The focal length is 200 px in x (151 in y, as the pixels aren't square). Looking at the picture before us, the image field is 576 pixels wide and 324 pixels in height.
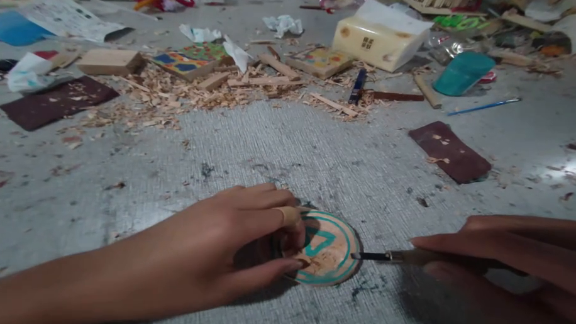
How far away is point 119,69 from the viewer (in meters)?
0.349

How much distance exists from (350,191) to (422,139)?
5.95 inches

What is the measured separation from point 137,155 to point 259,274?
22.9cm

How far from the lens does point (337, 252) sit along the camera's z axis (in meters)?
0.163

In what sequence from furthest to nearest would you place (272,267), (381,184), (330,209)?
1. (381,184)
2. (330,209)
3. (272,267)

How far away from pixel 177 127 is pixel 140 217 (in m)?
0.155

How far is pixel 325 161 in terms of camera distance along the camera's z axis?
0.248m

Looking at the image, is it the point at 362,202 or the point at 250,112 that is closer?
the point at 362,202

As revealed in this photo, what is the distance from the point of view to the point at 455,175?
230 mm

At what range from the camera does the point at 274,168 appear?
0.241 metres

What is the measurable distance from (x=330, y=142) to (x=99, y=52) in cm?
39.6

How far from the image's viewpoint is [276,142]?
0.269 m

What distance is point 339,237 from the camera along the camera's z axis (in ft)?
0.556

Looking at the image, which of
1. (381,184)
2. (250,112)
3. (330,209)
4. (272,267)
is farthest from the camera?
(250,112)

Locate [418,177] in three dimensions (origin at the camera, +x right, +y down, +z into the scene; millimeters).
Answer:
(157, 25, 232)

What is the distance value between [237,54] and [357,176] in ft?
1.042

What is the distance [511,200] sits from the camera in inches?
8.34

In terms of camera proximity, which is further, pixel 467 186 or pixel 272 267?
pixel 467 186

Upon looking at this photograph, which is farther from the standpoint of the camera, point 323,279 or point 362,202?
point 362,202

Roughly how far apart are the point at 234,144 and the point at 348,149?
144 mm

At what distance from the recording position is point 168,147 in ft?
0.862

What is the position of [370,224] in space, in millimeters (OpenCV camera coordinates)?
(84, 85, 192)

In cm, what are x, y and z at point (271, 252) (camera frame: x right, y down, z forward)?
(-1.4, 10.2, 16.2)
